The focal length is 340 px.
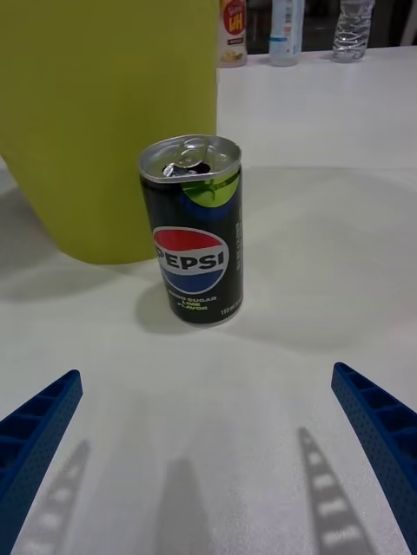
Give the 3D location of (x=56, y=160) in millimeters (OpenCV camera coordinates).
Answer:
(-93, -75, 212)

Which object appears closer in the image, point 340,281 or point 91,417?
point 91,417

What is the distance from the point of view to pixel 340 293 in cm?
22.9

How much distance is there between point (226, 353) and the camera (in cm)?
20.2

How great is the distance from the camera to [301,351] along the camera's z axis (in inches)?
7.82

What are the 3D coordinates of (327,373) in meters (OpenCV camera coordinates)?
(0.067, 0.051, 0.187)

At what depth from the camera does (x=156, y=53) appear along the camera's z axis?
0.598ft

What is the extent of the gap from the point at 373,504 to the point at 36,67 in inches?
10.07

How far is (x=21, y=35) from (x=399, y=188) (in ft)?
1.042

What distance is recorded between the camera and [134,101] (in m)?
0.193

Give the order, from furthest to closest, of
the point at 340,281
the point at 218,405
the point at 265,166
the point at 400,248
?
the point at 265,166
the point at 400,248
the point at 340,281
the point at 218,405

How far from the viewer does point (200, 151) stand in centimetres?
17.4

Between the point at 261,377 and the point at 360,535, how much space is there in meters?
0.078

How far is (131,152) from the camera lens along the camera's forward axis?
0.212 metres

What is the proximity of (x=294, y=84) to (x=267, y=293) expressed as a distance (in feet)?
1.760

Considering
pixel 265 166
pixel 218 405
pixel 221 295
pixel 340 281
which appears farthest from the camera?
pixel 265 166

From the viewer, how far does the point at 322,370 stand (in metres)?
0.188

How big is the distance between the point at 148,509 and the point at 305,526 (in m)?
0.066

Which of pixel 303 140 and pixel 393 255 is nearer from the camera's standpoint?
pixel 393 255

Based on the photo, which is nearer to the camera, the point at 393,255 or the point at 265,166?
the point at 393,255

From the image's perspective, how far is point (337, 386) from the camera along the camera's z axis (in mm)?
133

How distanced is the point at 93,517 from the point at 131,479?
20 mm

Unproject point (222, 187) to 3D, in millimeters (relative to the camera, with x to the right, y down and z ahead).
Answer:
(8, -43, 159)
